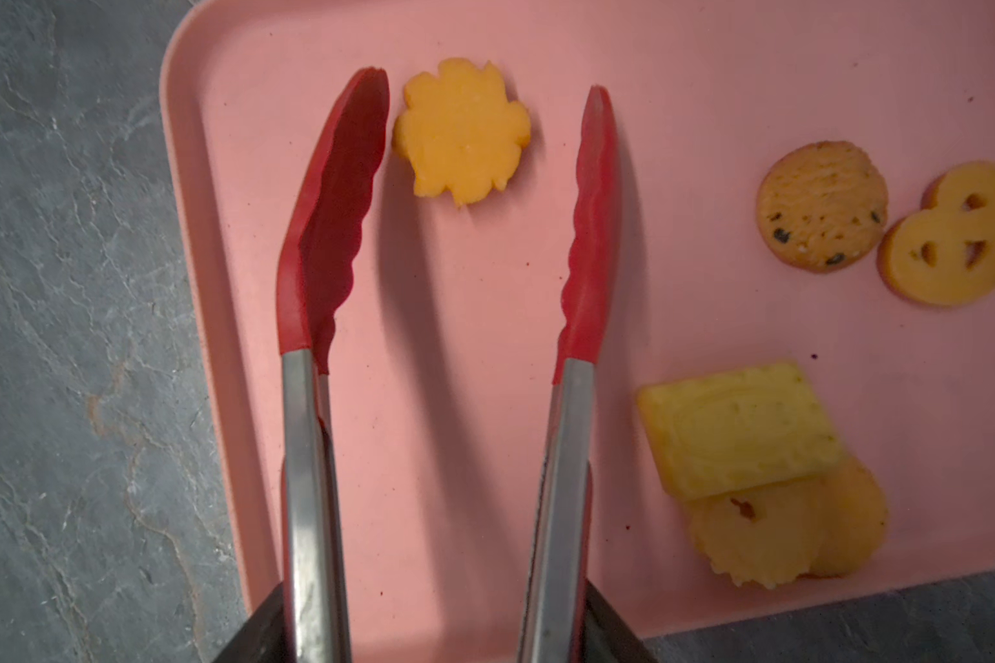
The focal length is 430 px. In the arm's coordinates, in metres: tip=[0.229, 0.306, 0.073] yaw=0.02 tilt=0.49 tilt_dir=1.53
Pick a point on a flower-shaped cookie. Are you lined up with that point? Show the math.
Flower-shaped cookie: pixel (461, 130)
Going straight down, the gripper lands at: (433, 524)
Error right in the picture ≈ 0.007 m
Error up in the picture ≈ 0.123 m
Picture right, in the arm's axes = (cos(yaw), sin(yaw)) = (cos(0.02), sin(0.02)) = (1.000, 0.020)
Picture up, in the arm's axes = (-sin(yaw), cos(yaw)) = (-0.020, 1.000)
Move = error right × picture right + error up × picture up = 0.007 × (1.000, 0.020) + 0.123 × (-0.020, 1.000) = (0.005, 0.123) m
Goal = tip + move = (0.229, 0.306) + (0.005, 0.123) = (0.234, 0.429) m
Distance to move = √(0.005² + 0.123²) = 0.123 m
Lined up (within 0.02 m)? 0.123 ≥ 0.02, so no
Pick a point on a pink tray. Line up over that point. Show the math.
Pink tray: pixel (429, 408)
Going straight down, the gripper lands at: (433, 524)
Error right in the picture ≈ -0.002 m
Error up in the picture ≈ 0.038 m
Picture right, in the arm's axes = (cos(yaw), sin(yaw)) = (cos(0.02), sin(0.02)) = (1.000, 0.020)
Picture up, in the arm's axes = (-sin(yaw), cos(yaw)) = (-0.020, 1.000)
Move = error right × picture right + error up × picture up = -0.002 × (1.000, 0.020) + 0.038 × (-0.020, 1.000) = (-0.003, 0.038) m
Goal = tip + move = (0.229, 0.306) + (-0.003, 0.038) = (0.226, 0.344) m
Distance to move = √((-0.003)² + 0.038²) = 0.038 m
Lined up already (within 0.02 m)? 0.038 ≥ 0.02, so no
